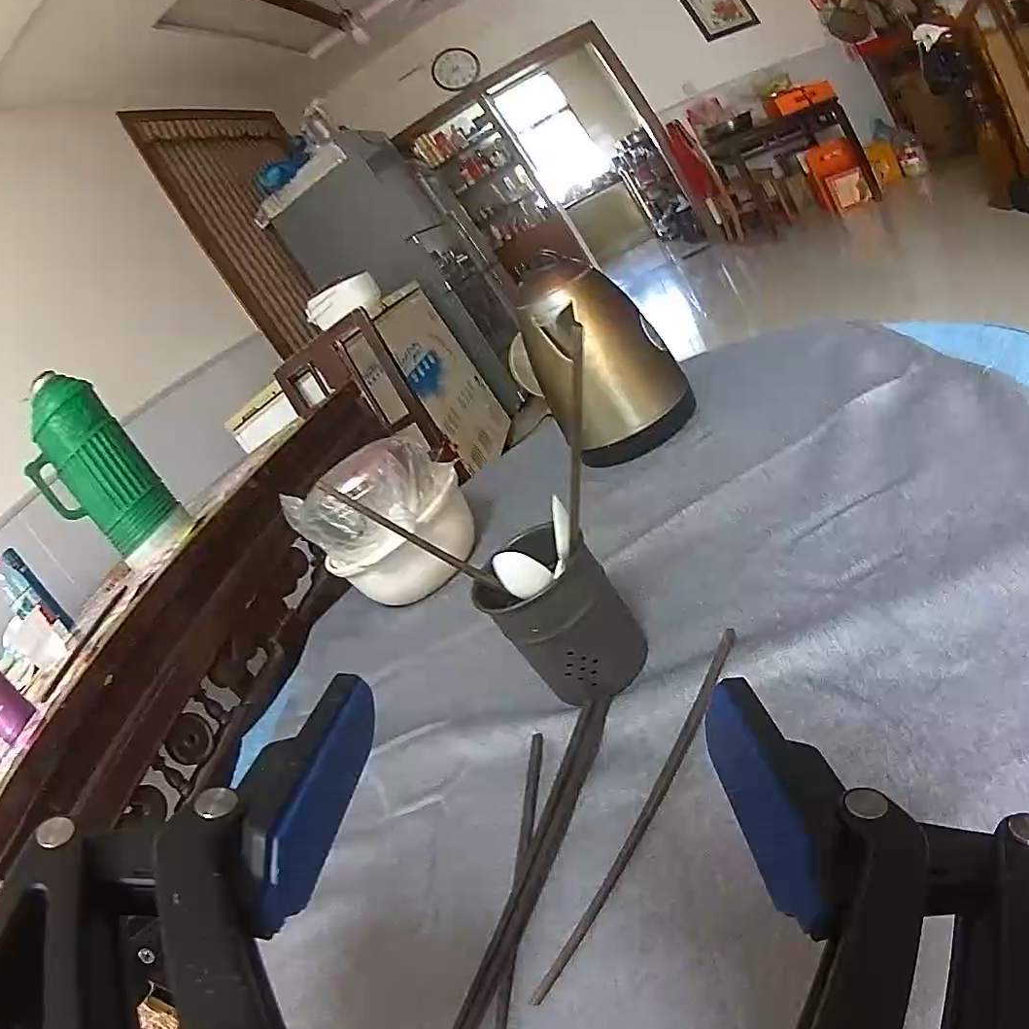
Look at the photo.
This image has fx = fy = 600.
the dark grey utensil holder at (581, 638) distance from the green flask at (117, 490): 72.4 cm
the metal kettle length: 23.6 cm
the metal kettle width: 13.5 cm
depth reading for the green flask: 70.4 cm
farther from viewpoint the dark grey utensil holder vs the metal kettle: the metal kettle
